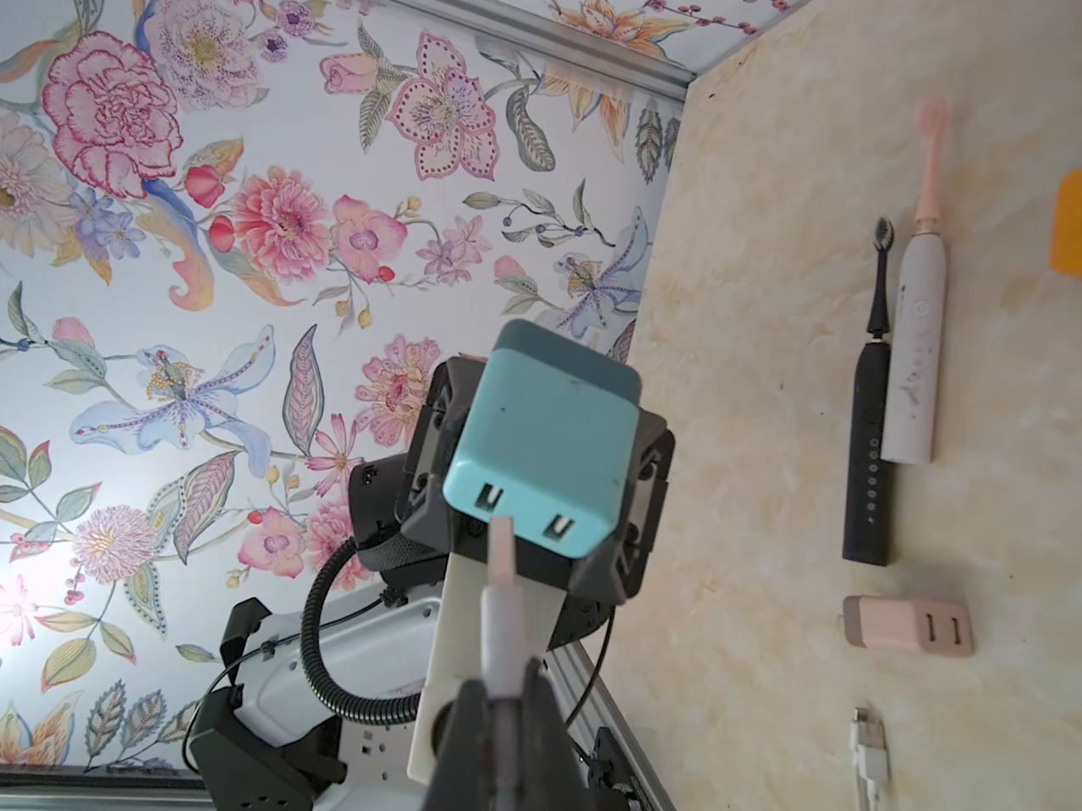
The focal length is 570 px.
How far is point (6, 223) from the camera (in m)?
0.662
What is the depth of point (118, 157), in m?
0.676
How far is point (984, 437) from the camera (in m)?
0.315
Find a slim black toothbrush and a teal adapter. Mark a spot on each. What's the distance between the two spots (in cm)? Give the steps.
Slim black toothbrush: at (869, 505), depth ≈ 35.6 cm
Teal adapter: at (547, 438), depth ≈ 13.1 cm
Gap in the image plane ≈ 22.7 cm
Depth gap = 35.6 − 13.1 = 22.5 cm
Total distance = √(gap in the image plane² + depth gap²) = √(22.7² + 22.5²) = 32.0 cm
